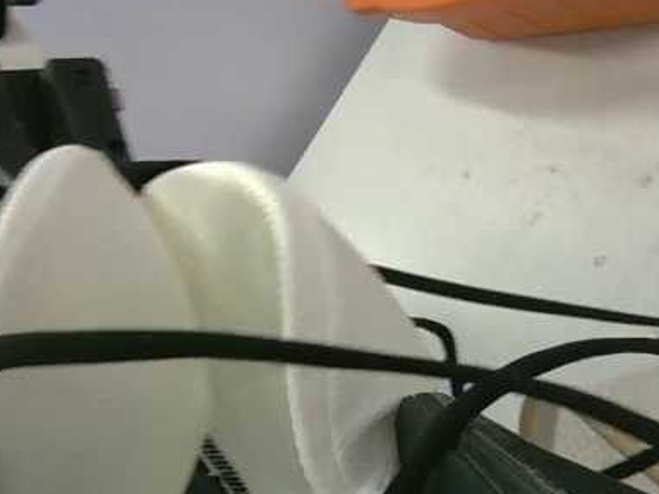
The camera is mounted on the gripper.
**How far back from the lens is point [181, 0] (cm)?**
About 66.8 centimetres.

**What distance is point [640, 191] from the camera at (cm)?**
About 41.4 centimetres.

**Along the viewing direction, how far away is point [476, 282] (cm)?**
About 47.5 centimetres.

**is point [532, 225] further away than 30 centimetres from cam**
Yes.

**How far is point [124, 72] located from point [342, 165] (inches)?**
About 8.5 inches.

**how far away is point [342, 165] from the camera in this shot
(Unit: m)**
About 0.662 metres.

